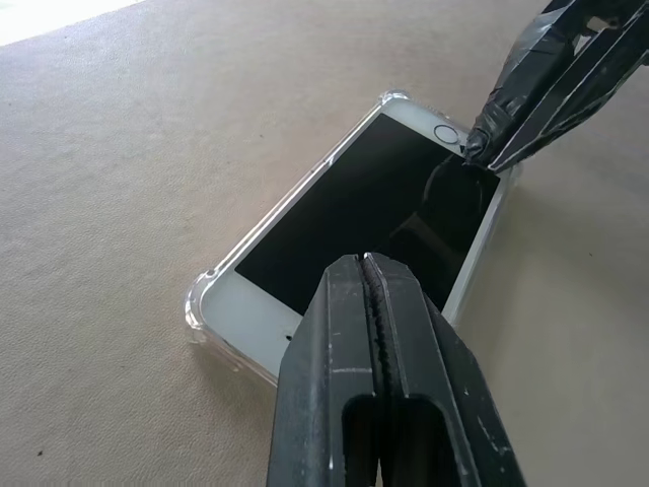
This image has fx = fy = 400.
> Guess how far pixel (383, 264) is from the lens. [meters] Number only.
0.090
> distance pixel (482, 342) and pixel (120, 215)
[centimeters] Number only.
11.4
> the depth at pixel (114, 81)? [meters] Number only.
0.149
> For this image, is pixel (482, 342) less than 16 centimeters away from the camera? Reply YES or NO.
YES
